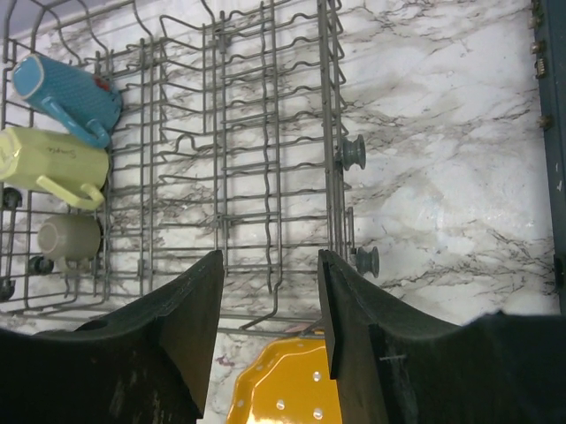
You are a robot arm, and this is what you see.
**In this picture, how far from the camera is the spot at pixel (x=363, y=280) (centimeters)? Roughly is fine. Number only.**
11

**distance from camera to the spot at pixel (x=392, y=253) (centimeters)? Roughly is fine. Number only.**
35

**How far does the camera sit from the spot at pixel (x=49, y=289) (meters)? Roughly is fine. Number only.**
0.53

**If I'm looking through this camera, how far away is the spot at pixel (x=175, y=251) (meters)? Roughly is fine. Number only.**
0.45

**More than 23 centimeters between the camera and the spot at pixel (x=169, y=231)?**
yes

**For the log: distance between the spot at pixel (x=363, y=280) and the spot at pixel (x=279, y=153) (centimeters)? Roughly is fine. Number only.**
31

